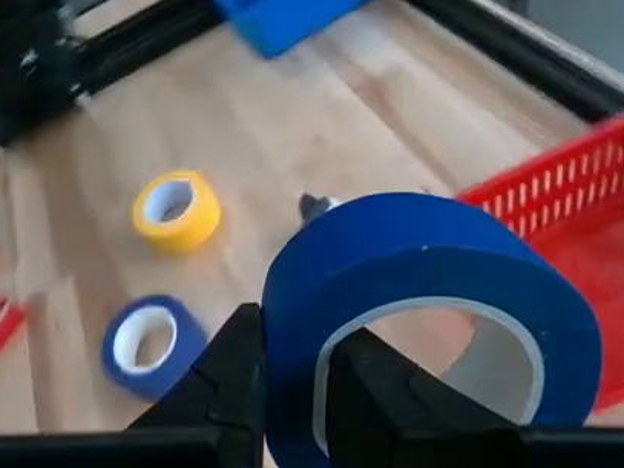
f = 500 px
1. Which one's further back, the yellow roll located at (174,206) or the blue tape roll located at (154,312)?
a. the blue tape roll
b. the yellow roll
b
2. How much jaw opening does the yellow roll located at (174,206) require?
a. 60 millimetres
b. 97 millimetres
a
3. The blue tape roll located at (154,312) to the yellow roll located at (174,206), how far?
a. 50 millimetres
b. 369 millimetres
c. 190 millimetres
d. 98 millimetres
d
